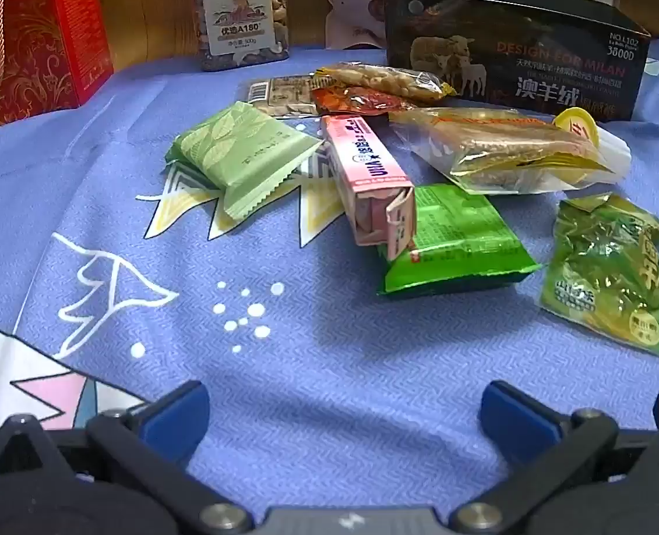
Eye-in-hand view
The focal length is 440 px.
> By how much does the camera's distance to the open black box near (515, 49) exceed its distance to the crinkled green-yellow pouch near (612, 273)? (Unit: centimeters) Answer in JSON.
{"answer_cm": 9.9}
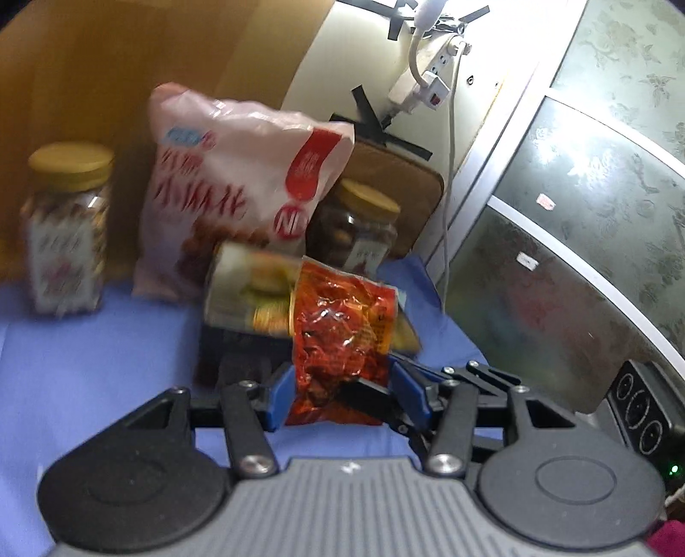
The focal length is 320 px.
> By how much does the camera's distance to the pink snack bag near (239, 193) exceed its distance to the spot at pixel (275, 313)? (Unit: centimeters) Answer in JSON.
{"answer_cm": 4.1}
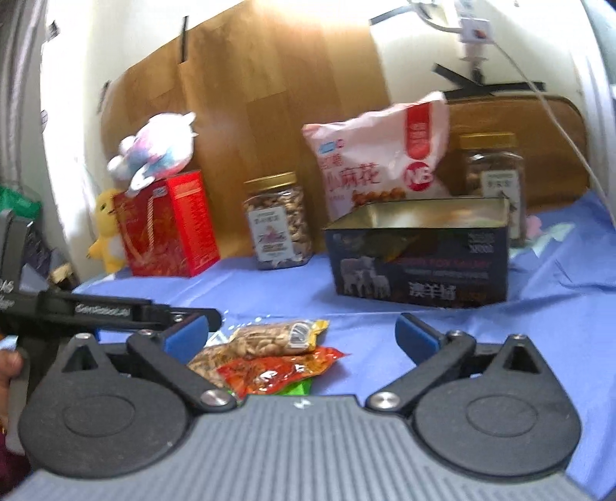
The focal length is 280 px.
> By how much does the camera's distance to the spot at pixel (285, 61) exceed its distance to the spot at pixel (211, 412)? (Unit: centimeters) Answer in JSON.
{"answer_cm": 39.4}
